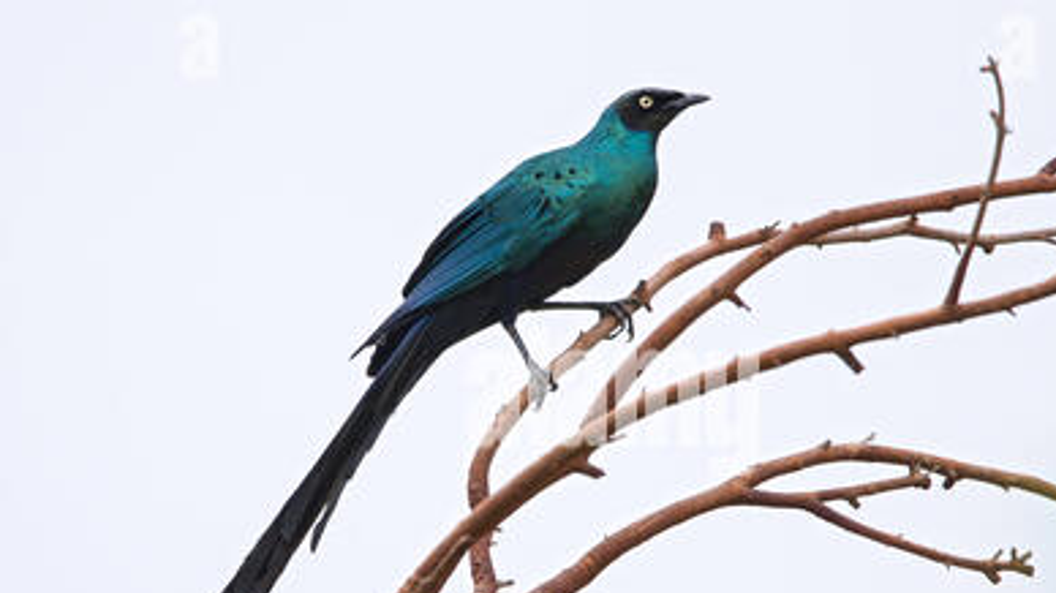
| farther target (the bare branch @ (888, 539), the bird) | bird |
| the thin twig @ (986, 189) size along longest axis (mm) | 124 |
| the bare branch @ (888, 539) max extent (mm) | 155 |
